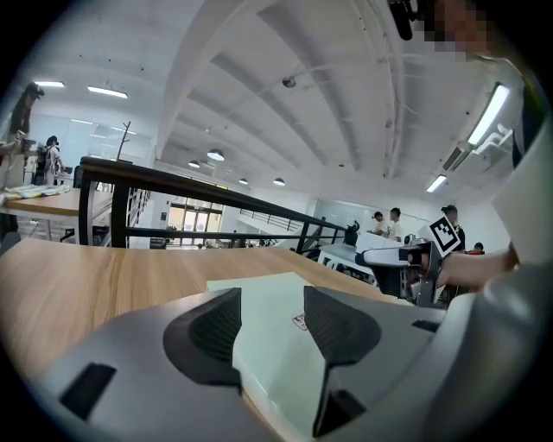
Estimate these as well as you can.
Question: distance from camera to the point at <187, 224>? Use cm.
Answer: That's 714.2 centimetres.

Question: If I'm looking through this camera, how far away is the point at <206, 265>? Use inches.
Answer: 15.8 inches, roughly.

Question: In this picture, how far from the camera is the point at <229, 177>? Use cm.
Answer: About 747.6 centimetres.

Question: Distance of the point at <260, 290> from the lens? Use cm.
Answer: Roughly 26.2 centimetres from the viewpoint.

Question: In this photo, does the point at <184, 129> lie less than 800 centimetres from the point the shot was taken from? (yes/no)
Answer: yes

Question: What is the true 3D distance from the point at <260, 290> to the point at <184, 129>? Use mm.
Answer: Somewhere around 6644 millimetres.

